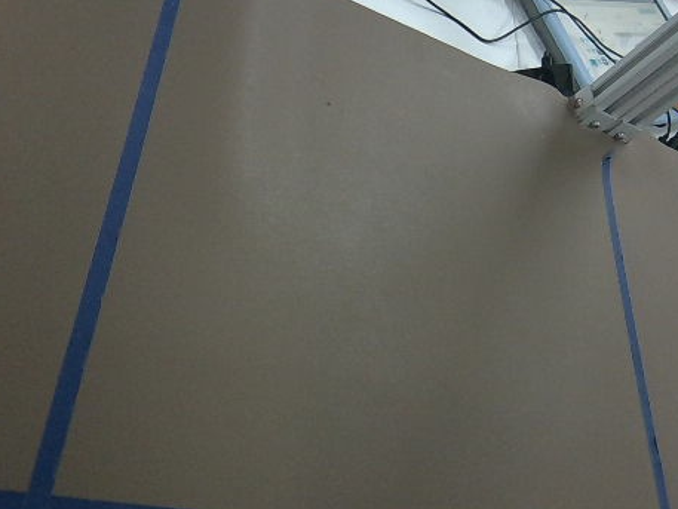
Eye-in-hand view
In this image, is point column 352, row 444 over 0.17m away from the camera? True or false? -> True
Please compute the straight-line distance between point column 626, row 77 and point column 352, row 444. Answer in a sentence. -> I'd say 0.40m.
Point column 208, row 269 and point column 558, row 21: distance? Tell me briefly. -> roughly 0.63m
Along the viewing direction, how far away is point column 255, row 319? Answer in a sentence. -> Its depth is about 0.39m.
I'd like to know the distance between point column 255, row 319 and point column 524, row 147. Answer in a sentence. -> It comes to 0.30m.
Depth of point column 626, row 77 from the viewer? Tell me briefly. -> Maybe 0.57m.
